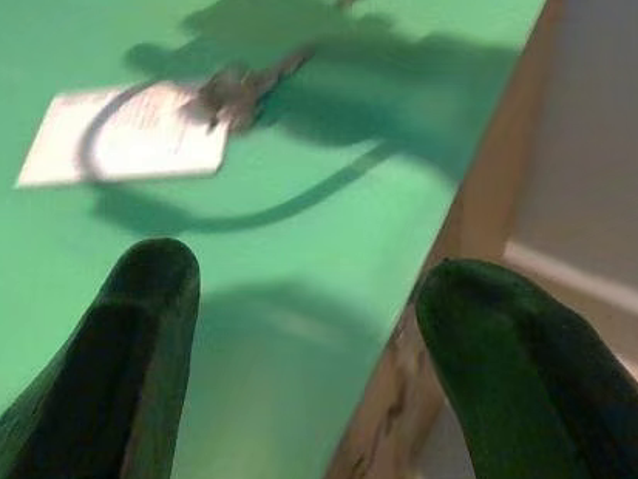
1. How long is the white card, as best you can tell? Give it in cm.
7.5 centimetres
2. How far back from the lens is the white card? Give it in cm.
23.5 centimetres
